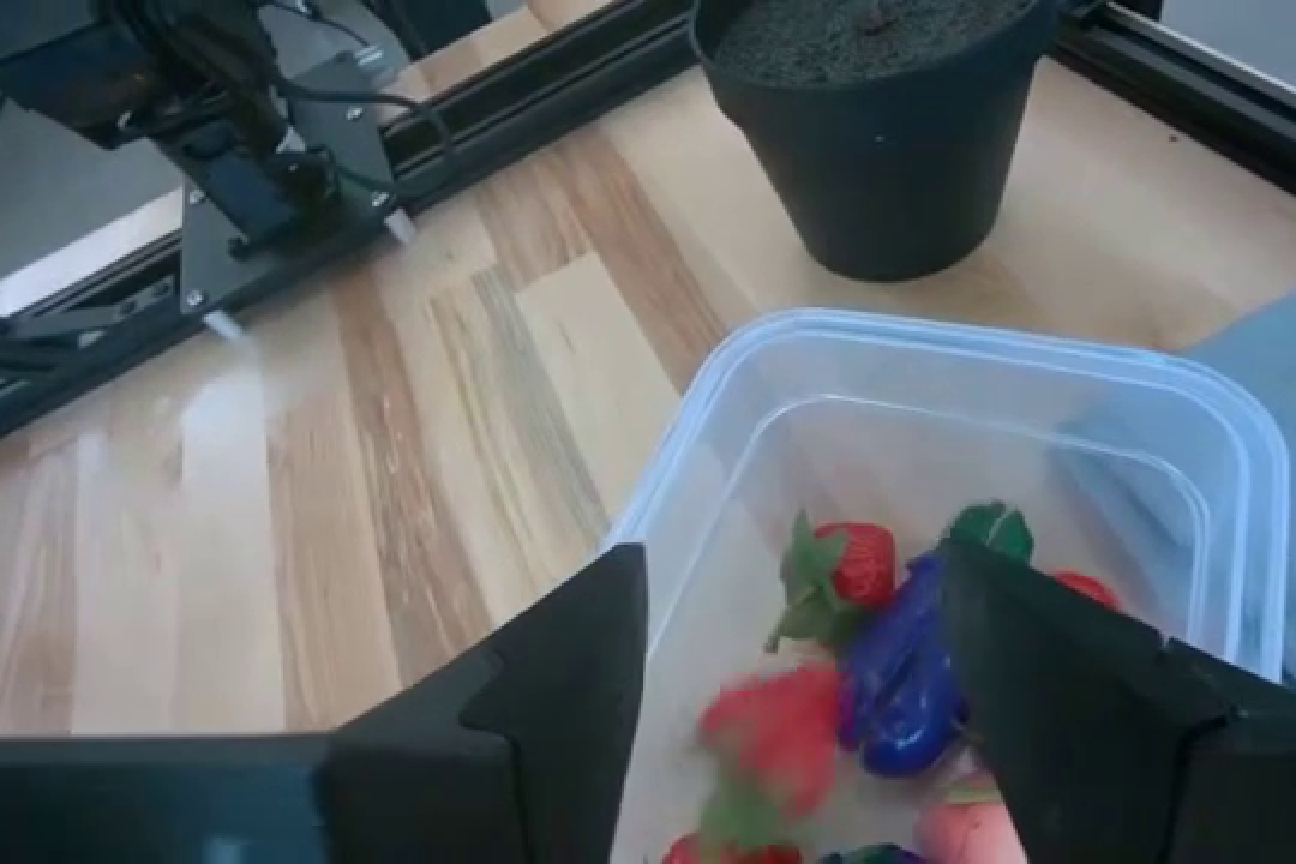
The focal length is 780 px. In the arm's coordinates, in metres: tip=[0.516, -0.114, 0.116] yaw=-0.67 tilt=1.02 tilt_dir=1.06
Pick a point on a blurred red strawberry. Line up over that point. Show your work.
Blurred red strawberry: at (774, 718)
Where the gripper would land: (871, 750)
Error right in the picture ≈ -0.023 m
Error up in the picture ≈ 0.010 m
Picture right, in the arm's axes = (cos(yaw), sin(yaw)) = (cos(-0.67), sin(-0.67)) = (0.784, -0.621)
Picture up, in the arm's axes = (-sin(yaw), cos(yaw)) = (0.621, 0.784)
Move = error right · picture right + error up · picture up = -0.023 · (0.784, -0.621) + 0.010 · (0.621, 0.784) = (-0.012, 0.022) m
New position = tip + move = (0.516, -0.114) + (-0.012, 0.022) = (0.504, -0.092) m
Distance to move = √((-0.012)² + 0.022²) = 0.025 m
Lined up already (within 0.02 m)? 0.025 ≥ 0.02, so no
